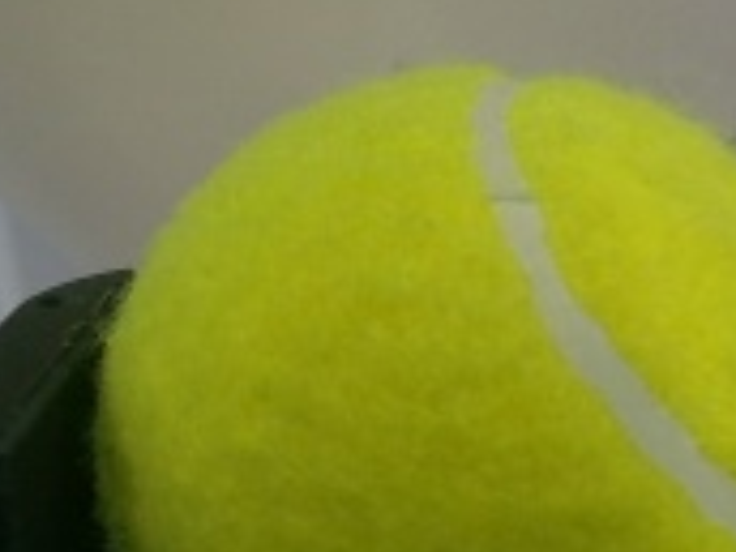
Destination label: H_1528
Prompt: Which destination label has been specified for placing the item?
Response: The specified destination label is H_1528.

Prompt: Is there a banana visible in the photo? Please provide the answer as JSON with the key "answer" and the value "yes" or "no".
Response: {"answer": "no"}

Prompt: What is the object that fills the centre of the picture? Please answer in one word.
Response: Ball

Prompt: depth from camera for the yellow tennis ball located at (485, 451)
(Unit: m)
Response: 0.064 meters

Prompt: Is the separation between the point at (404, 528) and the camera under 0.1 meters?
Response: yes

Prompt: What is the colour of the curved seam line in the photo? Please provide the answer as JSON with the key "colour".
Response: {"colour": "grey"}

